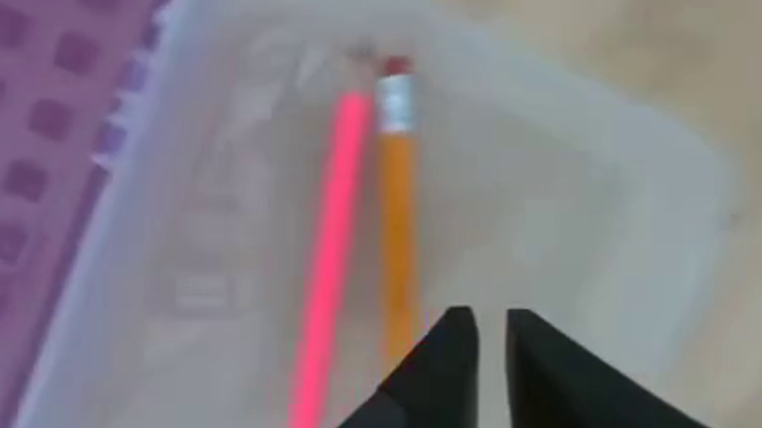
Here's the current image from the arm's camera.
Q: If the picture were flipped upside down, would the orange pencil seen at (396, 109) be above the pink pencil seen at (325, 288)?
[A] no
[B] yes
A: [A] no
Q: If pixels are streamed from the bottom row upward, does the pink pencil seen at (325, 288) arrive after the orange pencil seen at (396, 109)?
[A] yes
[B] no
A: [B] no
